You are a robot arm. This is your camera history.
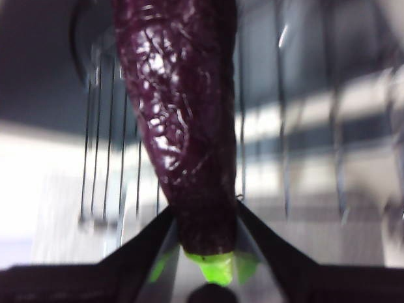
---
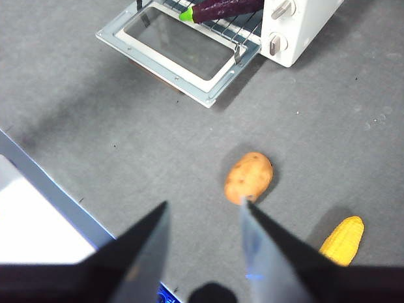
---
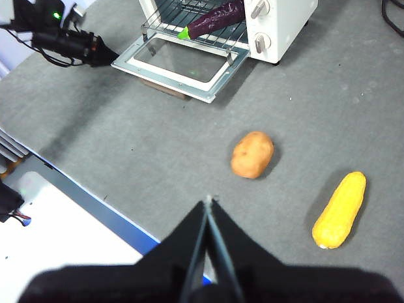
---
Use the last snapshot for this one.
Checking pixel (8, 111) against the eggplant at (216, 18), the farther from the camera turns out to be pixel (8, 111).
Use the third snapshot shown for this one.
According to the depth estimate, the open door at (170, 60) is 28.9 inches from the camera.
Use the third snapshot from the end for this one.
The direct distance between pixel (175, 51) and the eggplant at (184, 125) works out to 0.8 inches.
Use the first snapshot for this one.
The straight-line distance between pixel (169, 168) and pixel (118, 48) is 1.6 inches.
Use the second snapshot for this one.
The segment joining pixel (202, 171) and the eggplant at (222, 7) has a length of 11.3 inches.
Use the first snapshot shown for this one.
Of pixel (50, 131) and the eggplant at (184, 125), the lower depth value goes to the eggplant at (184, 125).
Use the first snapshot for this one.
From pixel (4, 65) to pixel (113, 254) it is 9.5 inches.
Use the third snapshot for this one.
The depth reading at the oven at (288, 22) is 22.7 inches.
